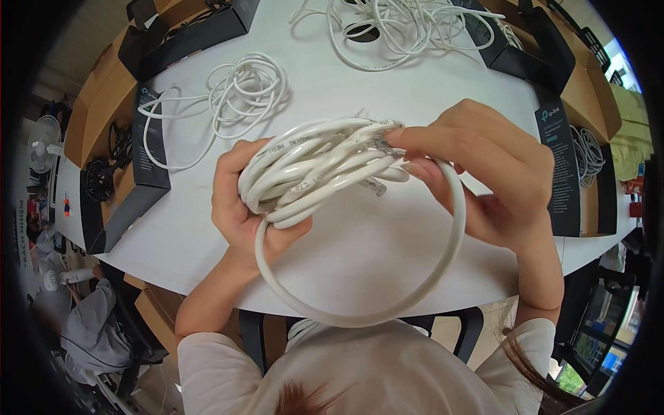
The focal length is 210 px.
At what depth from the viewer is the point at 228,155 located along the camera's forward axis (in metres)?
0.111

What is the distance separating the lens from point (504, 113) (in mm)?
246

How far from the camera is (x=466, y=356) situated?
0.360 meters

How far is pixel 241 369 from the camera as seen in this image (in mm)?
177

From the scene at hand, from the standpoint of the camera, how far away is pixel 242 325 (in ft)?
1.283

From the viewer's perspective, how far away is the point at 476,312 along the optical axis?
0.381 meters

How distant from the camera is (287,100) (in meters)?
0.260

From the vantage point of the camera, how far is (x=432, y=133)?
0.084 metres

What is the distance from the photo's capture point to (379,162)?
10.7 cm
